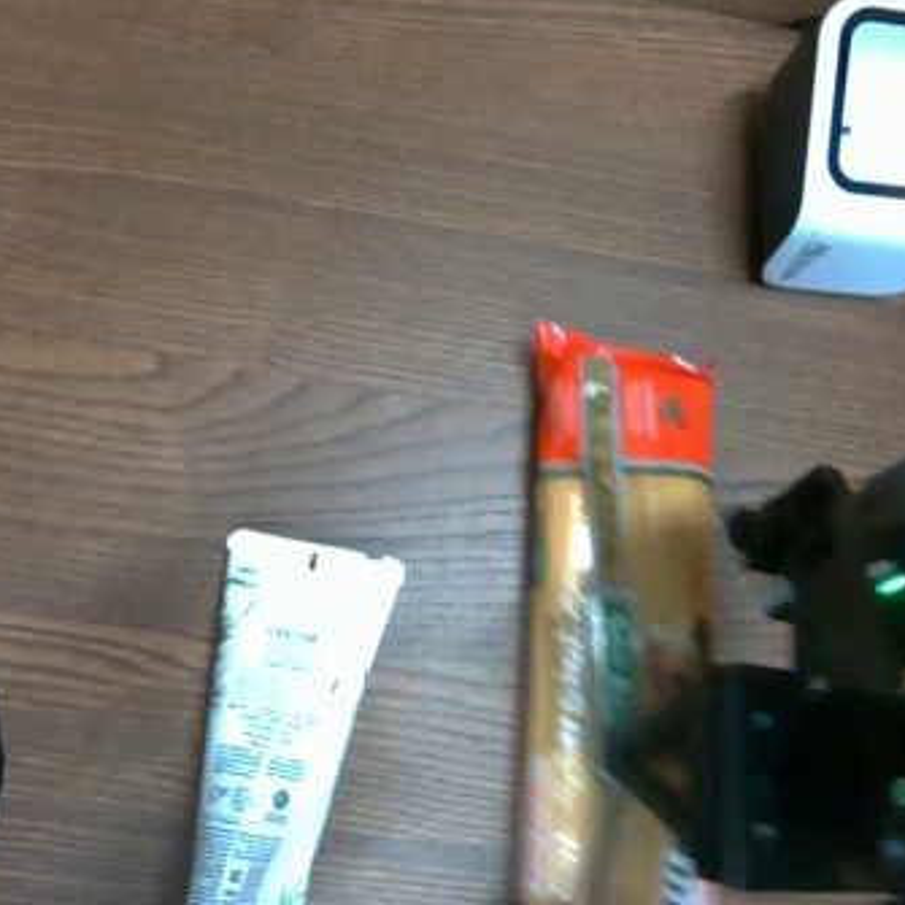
To be level with the cream tube @ 309,598, the gripper must still advance 0.23 m.
The lateral shift required before the jaws line up with the cream tube @ 309,598 is 0.06 m to the left.
